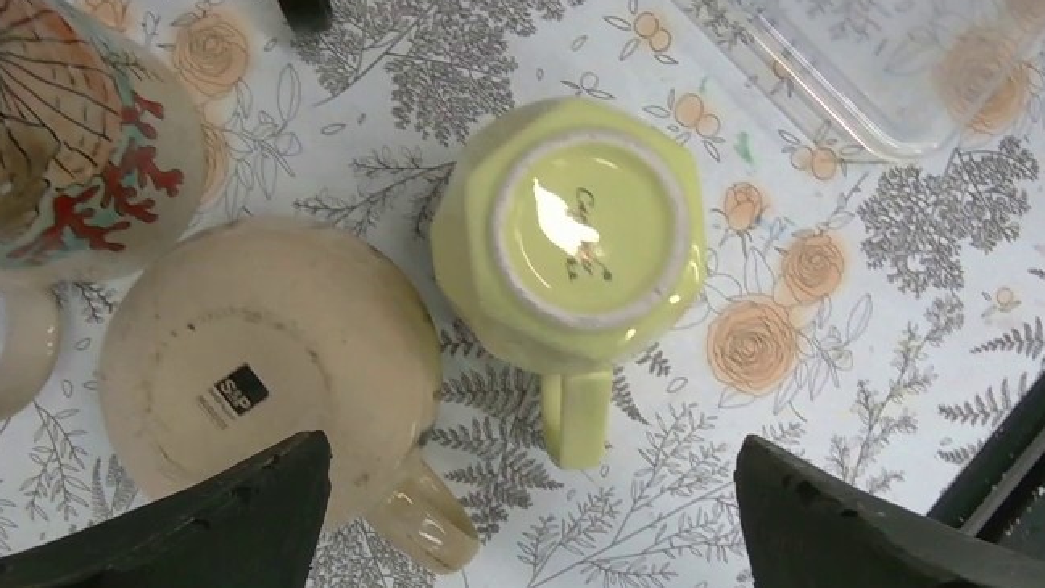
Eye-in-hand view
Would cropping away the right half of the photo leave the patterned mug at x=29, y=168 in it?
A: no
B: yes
B: yes
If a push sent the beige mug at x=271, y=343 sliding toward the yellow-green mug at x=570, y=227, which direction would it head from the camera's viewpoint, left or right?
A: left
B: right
B: right
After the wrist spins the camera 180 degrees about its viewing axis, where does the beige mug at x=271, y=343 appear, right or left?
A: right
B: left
A: right
